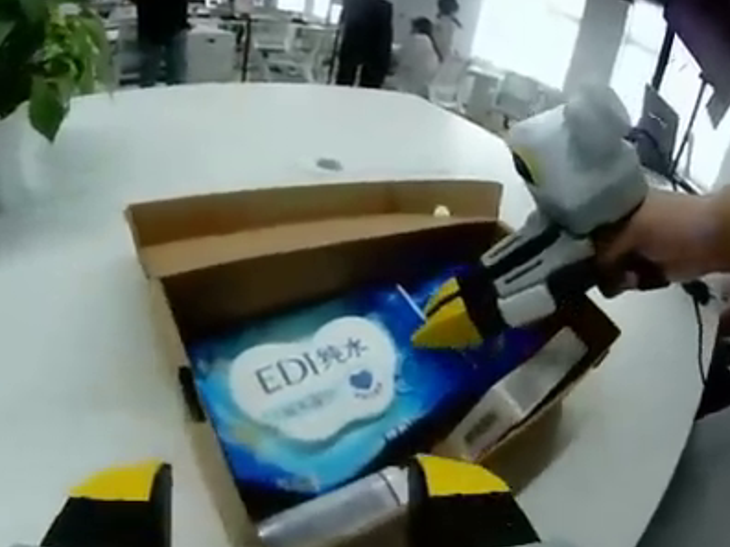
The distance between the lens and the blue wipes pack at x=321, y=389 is 22.1 cm.
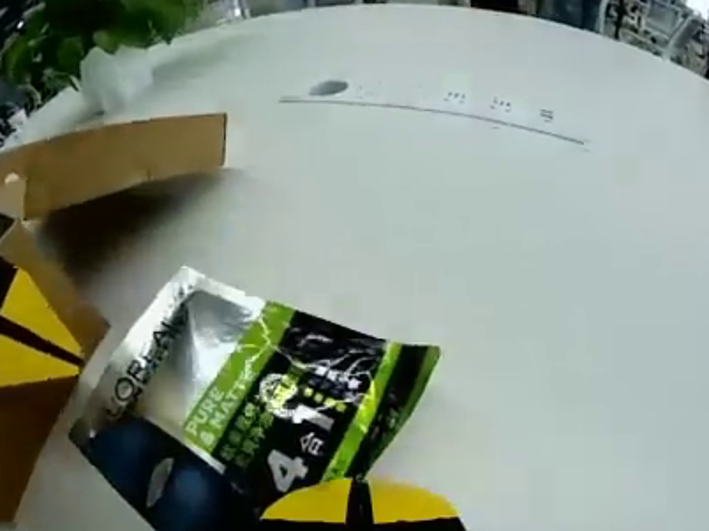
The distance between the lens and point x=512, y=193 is 21.2 cm.
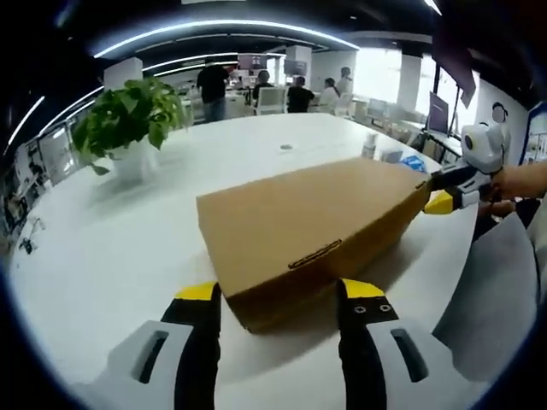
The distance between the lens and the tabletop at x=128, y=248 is 23.3 cm.
